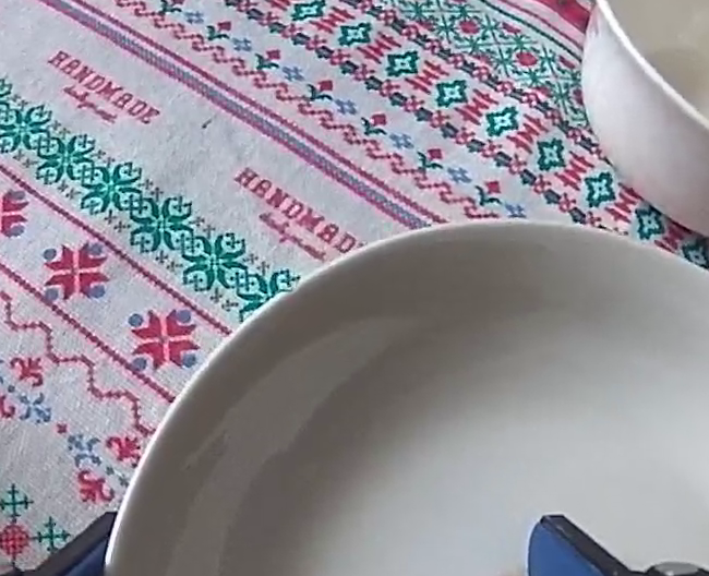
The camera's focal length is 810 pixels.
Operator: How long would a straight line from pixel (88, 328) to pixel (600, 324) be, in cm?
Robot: Around 11.5 cm.
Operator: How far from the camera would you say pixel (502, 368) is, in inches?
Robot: I'd say 6.5 in.
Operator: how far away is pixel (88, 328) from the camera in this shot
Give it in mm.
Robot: Looks like 181 mm.
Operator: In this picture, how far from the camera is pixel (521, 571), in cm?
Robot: 15.2 cm or so.
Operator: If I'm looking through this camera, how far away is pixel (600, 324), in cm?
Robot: Roughly 17.1 cm.
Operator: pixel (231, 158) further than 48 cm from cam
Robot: no
